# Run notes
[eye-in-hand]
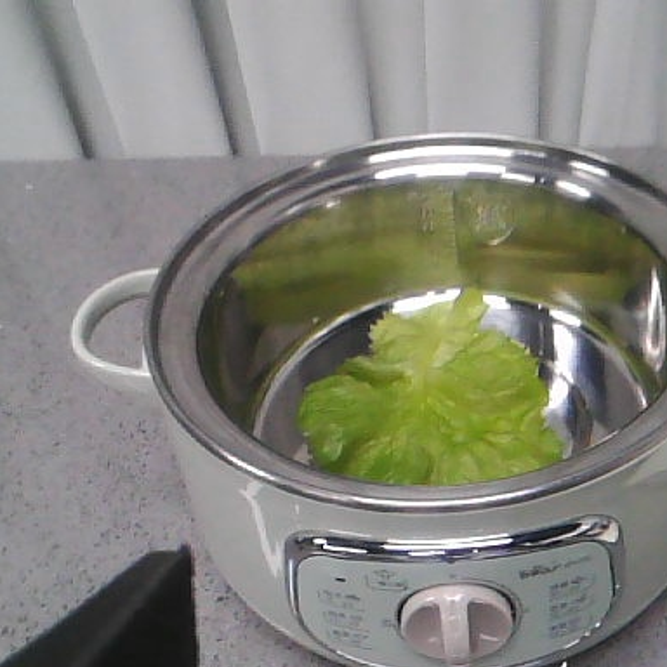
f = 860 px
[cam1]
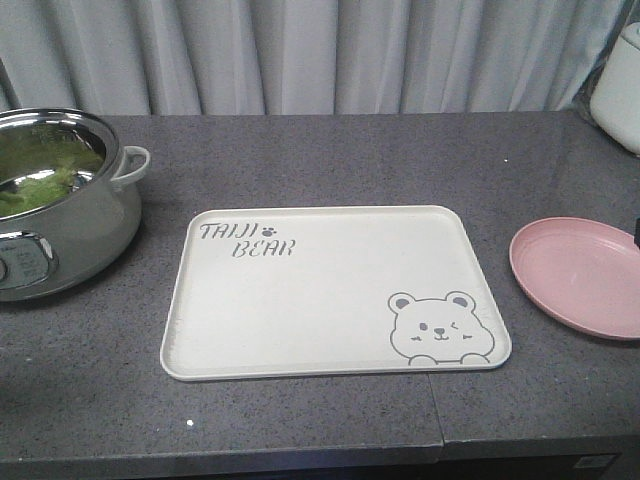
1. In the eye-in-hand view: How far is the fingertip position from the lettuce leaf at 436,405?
About 272 mm
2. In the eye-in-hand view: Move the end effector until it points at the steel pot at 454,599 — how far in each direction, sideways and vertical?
Right by 5 mm, down by 99 mm
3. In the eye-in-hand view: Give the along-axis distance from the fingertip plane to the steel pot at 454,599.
About 135 mm
